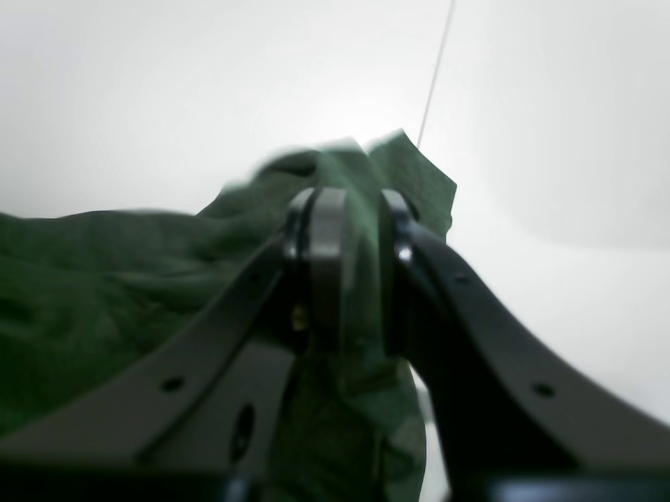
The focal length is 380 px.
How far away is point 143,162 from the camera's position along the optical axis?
0.830 feet

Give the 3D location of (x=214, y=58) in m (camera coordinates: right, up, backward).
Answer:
(-0.078, 0.125, -0.253)

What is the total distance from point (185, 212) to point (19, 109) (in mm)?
125

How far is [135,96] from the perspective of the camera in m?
0.254

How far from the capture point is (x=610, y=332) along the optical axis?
0.248 metres

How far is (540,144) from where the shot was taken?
25.0 cm

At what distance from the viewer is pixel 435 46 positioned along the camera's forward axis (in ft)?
0.824

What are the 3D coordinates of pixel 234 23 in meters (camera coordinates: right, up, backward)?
(-0.065, 0.149, -0.253)

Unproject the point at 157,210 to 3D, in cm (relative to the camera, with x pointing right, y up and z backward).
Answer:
(-11.3, 2.6, -25.1)

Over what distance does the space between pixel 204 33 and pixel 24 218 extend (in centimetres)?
16.2

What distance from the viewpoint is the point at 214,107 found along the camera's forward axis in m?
0.253

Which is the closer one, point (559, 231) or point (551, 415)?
point (551, 415)

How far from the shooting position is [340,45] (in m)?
0.252

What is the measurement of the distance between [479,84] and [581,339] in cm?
18.6

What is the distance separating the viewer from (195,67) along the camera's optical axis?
253 mm

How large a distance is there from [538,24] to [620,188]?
12.5cm

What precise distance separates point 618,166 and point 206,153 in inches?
10.86

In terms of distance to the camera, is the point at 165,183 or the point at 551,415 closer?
the point at 551,415

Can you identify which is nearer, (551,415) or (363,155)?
(551,415)

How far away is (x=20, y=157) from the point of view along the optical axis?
254mm

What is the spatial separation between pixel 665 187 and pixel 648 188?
0.012m
